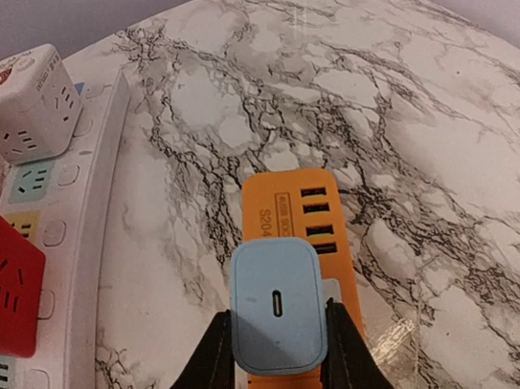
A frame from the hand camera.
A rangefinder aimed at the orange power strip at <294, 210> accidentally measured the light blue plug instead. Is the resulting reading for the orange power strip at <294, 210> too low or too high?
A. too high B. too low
B.
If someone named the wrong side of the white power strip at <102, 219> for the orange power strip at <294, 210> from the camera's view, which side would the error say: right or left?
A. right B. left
B.
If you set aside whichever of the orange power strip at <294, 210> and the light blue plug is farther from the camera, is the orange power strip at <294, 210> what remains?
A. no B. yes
A.
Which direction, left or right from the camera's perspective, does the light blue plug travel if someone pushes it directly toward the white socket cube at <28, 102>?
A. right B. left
B.
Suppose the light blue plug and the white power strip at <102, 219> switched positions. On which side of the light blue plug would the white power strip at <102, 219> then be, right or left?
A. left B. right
B.
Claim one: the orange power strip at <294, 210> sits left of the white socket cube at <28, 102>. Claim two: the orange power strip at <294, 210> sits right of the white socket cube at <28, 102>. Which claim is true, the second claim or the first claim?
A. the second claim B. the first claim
A.
